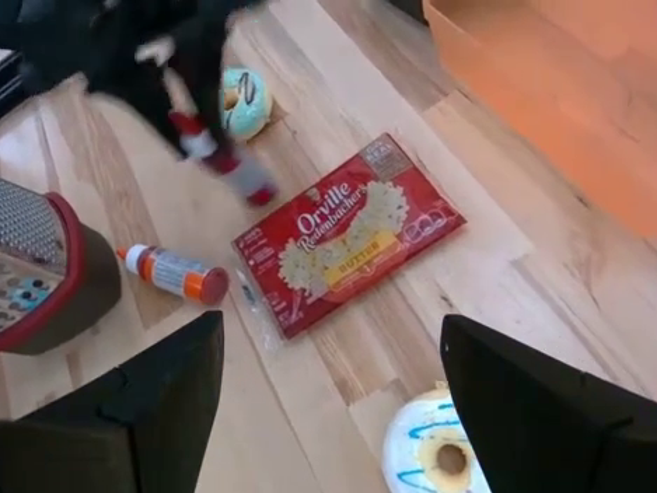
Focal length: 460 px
Operator: Which half, bottom or top, does the bottle at pixel (219, 158) occupy after the frame is given a three-quarter turn clockwise?
Robot: Bottom
Operator: Would the horizontal pixel coordinate of the centre be smaller than that of the bottle at pixel (219, 158)?
Robot: No
